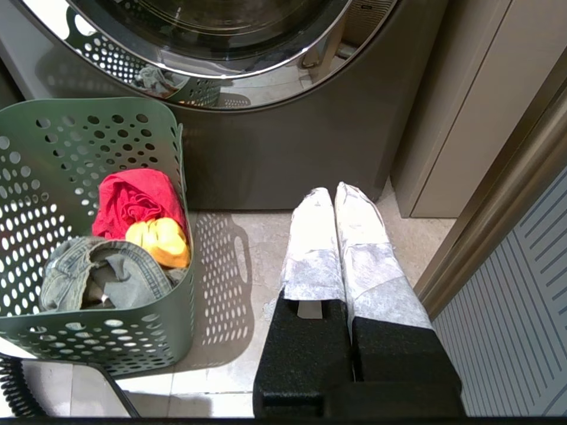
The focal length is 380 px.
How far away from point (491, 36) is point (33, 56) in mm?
660

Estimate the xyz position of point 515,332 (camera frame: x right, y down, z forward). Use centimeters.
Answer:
(21.3, 11.1, 33.9)

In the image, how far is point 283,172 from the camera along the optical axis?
75.0 centimetres

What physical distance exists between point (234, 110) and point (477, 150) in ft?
1.473

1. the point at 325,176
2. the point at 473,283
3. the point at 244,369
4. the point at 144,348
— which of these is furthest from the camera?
the point at 325,176

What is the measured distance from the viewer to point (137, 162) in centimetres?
69.5

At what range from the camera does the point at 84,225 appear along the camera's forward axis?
0.753 metres

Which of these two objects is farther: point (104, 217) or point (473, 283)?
point (104, 217)

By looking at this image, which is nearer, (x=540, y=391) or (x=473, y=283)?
(x=540, y=391)

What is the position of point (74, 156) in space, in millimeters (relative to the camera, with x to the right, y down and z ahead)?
(-356, -97, 663)

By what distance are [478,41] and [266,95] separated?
31.9cm

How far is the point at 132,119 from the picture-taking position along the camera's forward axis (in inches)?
24.89

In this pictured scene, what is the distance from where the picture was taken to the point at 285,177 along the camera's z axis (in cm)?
76.3

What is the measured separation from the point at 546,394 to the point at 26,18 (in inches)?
28.63

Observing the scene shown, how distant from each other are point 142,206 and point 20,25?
12.20 inches

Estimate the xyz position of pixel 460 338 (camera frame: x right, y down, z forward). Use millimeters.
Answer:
(207, 147, 433)

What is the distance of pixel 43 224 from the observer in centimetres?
65.0

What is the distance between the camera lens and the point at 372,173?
30.36 inches

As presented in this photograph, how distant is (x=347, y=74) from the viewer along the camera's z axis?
58.2 cm

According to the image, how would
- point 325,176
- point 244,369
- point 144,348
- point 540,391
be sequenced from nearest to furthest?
point 540,391
point 144,348
point 244,369
point 325,176

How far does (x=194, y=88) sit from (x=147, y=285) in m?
0.303

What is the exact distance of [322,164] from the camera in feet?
2.421

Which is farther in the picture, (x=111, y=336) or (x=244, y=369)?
(x=244, y=369)
